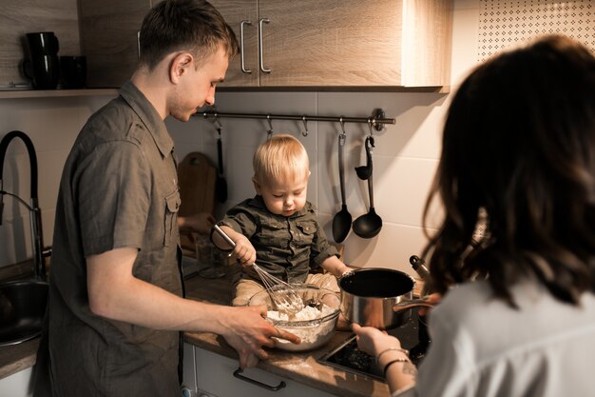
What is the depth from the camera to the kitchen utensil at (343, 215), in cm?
189.9
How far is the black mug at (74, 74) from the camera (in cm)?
201.8
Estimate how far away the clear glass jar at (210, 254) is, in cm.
192.6
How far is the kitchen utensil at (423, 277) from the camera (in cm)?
144.2
